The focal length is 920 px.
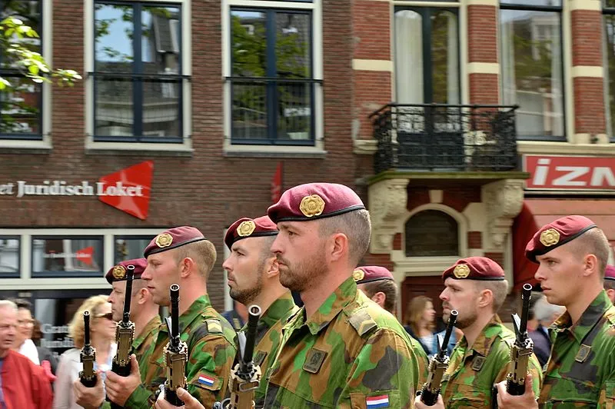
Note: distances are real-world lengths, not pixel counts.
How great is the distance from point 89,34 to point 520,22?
6.25 m

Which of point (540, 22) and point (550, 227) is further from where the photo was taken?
point (540, 22)

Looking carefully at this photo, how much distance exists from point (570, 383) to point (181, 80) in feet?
30.3

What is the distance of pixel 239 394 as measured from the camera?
3016mm

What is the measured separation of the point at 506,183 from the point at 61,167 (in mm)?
5917

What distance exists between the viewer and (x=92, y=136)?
39.8 feet

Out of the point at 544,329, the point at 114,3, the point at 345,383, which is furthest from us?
the point at 114,3

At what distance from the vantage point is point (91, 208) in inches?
467

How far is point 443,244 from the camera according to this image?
43.4 ft

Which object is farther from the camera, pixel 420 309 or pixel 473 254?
pixel 473 254

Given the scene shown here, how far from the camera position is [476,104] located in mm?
13016

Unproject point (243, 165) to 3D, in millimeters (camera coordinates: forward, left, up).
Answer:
(12438, 865, 523)

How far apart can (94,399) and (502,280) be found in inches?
101

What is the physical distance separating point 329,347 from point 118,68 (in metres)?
9.89

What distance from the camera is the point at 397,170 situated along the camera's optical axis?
40.1ft

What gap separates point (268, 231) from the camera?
4.97 metres

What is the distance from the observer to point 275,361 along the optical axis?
339cm

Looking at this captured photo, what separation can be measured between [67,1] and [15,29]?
131 inches

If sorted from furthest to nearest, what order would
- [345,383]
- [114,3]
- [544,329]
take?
[114,3]
[544,329]
[345,383]

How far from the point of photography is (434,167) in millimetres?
12547

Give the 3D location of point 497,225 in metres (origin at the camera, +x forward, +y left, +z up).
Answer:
(12.88, -2.65, -0.29)

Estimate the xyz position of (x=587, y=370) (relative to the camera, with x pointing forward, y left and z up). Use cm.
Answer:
(400, -121, -72)
